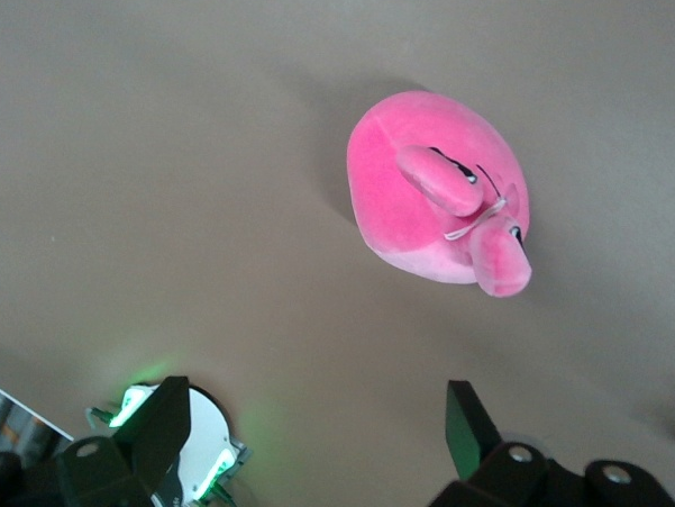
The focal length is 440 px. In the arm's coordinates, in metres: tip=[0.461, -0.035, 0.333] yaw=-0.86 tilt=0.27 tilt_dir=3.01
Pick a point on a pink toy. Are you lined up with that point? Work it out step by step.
Pink toy: pixel (432, 192)
Going straight down, the gripper lands at: (384, 251)
Gap right in the picture ≈ 0.040 m
Gap up in the picture ≈ 0.060 m
Picture right, in the arm's axes = (cos(yaw), sin(yaw)) = (cos(-0.86), sin(-0.86)) = (0.652, -0.758)
Picture up, in the arm's axes = (-sin(yaw), cos(yaw)) = (0.758, 0.652)
Move = gap right × picture right + gap up × picture up = 0.040 × (0.652, -0.758) + 0.060 × (0.758, 0.652) = (0.072, 0.009) m
New position = tip + move = (0.461, -0.035) + (0.072, 0.009) = (0.533, -0.026) m
Distance to move = √(0.072² + 0.009²) = 0.073 m
Lined up (within 0.02 m)? 0.073 ≥ 0.02, so no
